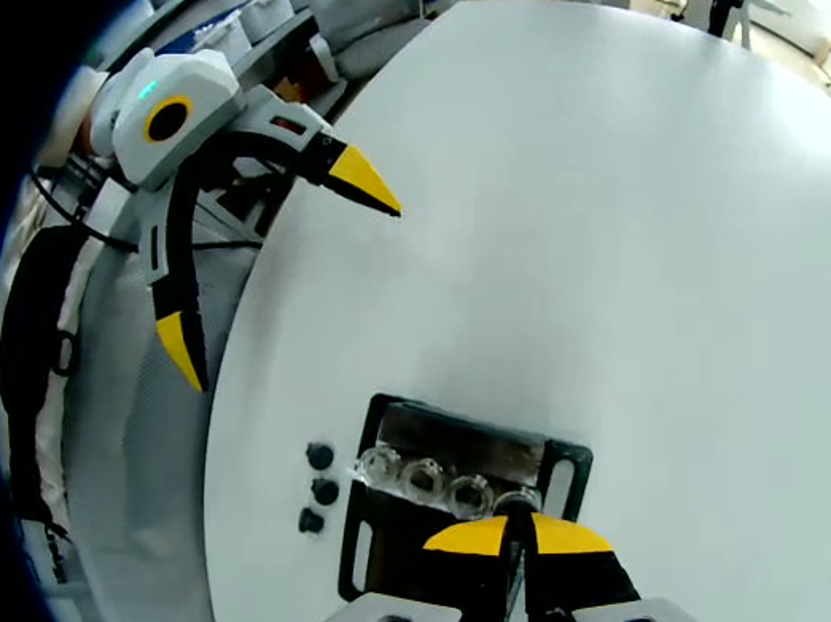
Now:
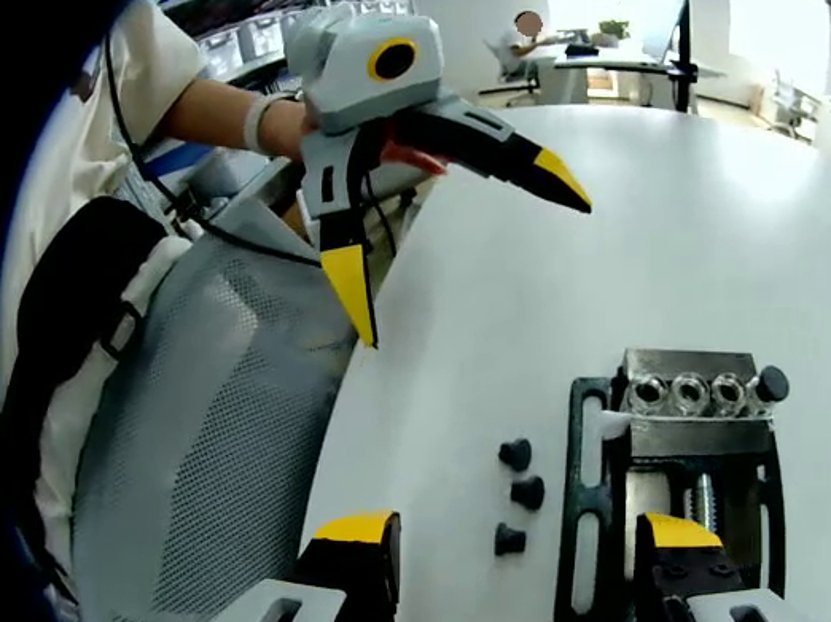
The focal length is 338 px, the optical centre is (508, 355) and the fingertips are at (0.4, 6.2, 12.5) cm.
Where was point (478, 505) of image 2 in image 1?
[291, 487]
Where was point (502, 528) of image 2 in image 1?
[306, 513]
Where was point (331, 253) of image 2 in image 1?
[161, 322]
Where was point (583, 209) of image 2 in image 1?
[393, 214]
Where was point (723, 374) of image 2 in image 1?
[472, 474]
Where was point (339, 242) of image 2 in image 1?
[165, 311]
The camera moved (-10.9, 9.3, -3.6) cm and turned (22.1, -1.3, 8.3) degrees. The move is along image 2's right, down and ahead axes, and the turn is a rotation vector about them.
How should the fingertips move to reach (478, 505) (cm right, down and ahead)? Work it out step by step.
Same point in image 1: (291, 487)
Lens distortion: too large to triangulate
Estimated depth ≈ 17.7 cm
Right of the camera ≈ -1.7 cm
Down from the camera ≈ 8.4 cm
From the fingertips = (right, down, depth) - fingertips = (-1.7, 8.4, 17.7) - (0.4, 6.2, 12.5) = (-2.1, 2.2, 5.2) cm
Would closing now pinch that exact spot? no
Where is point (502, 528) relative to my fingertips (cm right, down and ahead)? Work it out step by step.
Same point in image 1: (306, 513)
Lens distortion: too large to triangulate
Estimated depth ≈ 16.0 cm
Right of the camera ≈ -0.3 cm
Down from the camera ≈ 9.1 cm
From the fingertips = (right, down, depth) - fingertips = (-0.3, 9.1, 16.0) - (0.4, 6.2, 12.5) = (-0.7, 2.9, 3.5) cm
Would closing now pinch that exact spot? no
